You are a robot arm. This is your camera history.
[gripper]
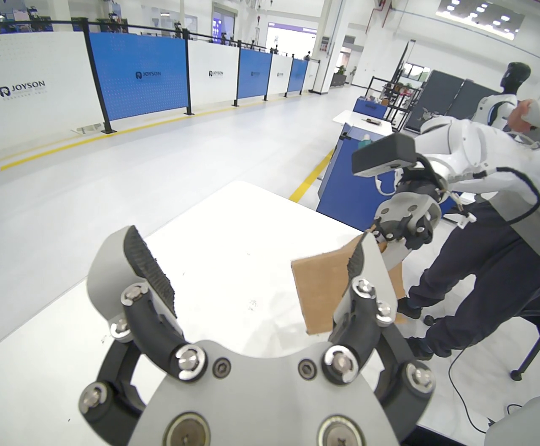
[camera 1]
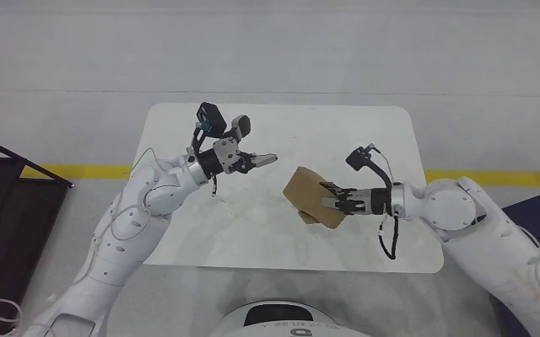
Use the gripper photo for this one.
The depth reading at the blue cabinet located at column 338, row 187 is 3.8 ft.
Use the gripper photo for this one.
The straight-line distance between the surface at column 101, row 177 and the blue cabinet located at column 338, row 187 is 6.4 ft.
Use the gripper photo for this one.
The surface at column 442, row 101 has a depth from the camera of 13.7 ft.
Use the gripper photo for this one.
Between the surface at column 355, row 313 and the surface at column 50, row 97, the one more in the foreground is the surface at column 355, row 313.
